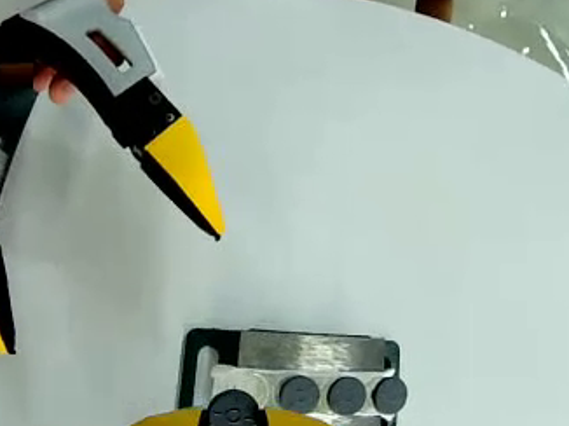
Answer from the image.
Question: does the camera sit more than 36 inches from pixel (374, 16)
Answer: No.

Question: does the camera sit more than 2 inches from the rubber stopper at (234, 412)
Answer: Yes.

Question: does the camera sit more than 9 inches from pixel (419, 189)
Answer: Yes.

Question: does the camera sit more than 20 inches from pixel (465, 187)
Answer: No.

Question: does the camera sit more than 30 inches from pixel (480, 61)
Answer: No.

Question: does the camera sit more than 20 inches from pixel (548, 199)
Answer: No.

